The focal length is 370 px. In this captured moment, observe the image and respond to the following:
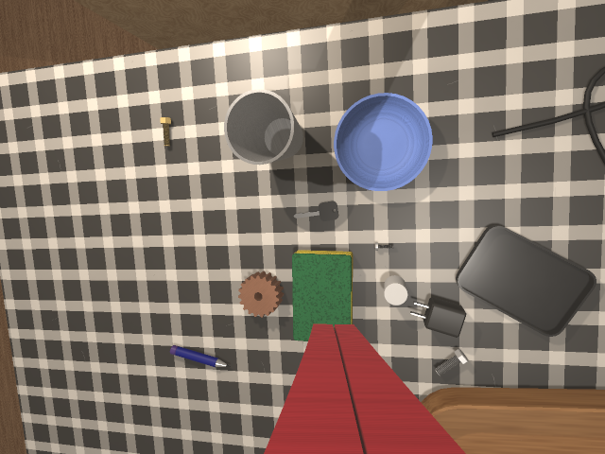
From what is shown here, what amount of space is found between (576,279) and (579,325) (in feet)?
0.173

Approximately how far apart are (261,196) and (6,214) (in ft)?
1.310

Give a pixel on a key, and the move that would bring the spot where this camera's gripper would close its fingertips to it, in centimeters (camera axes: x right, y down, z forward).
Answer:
(322, 212), offset (1.4, -5.5, 31.8)

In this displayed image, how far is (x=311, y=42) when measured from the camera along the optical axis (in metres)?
0.426

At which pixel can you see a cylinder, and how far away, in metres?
(395, 290), 0.406 metres

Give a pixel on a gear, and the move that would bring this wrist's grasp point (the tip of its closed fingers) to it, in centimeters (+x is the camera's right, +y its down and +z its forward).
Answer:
(256, 298), offset (-6.7, 5.1, 33.4)

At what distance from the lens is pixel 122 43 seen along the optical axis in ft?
4.495

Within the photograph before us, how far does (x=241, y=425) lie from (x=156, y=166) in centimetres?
36.8

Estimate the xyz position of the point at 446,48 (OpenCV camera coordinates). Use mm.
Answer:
(155, -191, 397)

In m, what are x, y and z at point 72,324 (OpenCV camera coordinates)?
(-0.341, 0.145, 0.549)

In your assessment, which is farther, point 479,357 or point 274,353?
point 274,353

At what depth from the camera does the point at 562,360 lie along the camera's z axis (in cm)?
41.0

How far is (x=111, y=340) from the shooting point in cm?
53.7

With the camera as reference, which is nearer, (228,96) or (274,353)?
(228,96)

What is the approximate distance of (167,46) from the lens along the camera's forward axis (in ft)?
3.258

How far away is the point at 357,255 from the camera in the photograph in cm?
44.5

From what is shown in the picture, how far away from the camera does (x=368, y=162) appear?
1.394 ft

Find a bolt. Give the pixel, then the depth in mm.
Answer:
(383, 246), 431 mm

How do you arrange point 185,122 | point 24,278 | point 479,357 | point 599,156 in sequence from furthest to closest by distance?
point 24,278 > point 185,122 > point 479,357 > point 599,156

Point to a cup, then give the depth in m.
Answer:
(262, 128), 0.436 m

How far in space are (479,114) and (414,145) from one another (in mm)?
74

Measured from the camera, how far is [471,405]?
1.319 feet

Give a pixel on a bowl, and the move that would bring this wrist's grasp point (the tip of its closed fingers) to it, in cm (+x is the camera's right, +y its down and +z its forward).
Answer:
(383, 142), offset (8.1, -13.4, 29.3)
